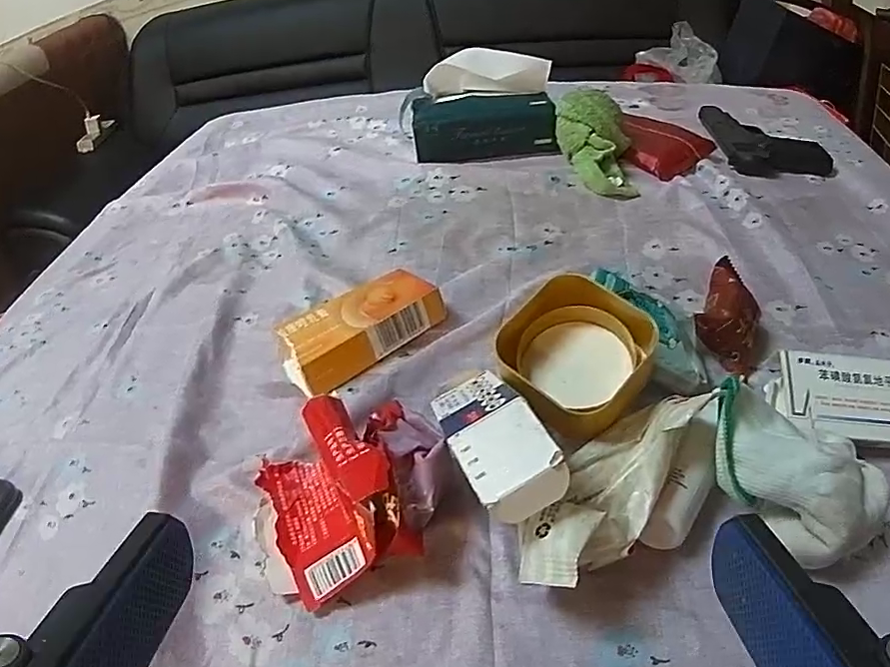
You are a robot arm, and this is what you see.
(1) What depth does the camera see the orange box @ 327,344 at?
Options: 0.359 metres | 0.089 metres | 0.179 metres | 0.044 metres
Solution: 0.359 metres
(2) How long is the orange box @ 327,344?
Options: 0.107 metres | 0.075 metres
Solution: 0.107 metres
